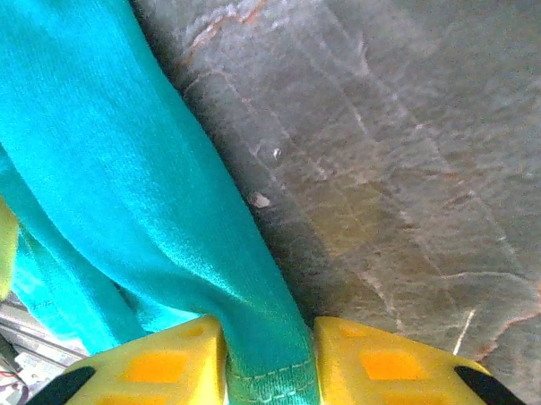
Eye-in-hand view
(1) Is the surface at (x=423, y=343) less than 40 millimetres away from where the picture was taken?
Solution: nope
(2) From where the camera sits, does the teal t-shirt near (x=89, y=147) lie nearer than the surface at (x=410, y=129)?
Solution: nope
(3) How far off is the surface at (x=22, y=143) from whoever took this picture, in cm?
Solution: 8.4 centimetres
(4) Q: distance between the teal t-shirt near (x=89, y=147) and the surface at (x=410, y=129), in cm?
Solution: 6.7 centimetres
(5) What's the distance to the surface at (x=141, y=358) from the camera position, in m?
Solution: 0.070 metres
